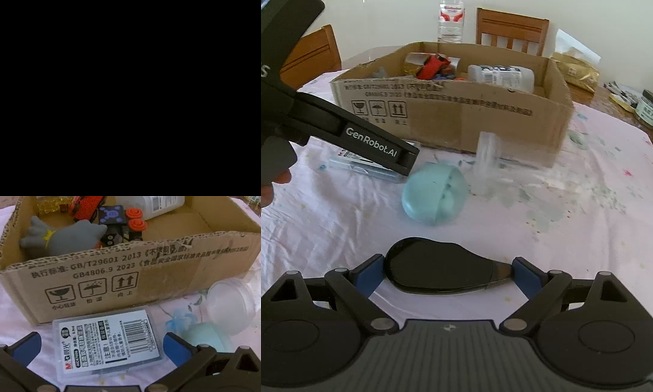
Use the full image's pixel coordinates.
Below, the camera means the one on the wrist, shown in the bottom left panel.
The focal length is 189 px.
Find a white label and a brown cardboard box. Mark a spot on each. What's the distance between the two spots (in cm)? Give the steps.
White label: at (106, 342), depth ≈ 14.8 cm
Brown cardboard box: at (155, 276), depth ≈ 14.3 cm
Gap across the image ≈ 6.5 cm
Depth gap = 14.8 - 14.3 = 0.5 cm
Total distance = √(gap across the image² + depth gap²) = √(6.5² + 0.5²) = 6.5 cm
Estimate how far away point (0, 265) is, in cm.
11.2
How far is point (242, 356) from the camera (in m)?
0.075
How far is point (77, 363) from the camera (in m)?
0.138
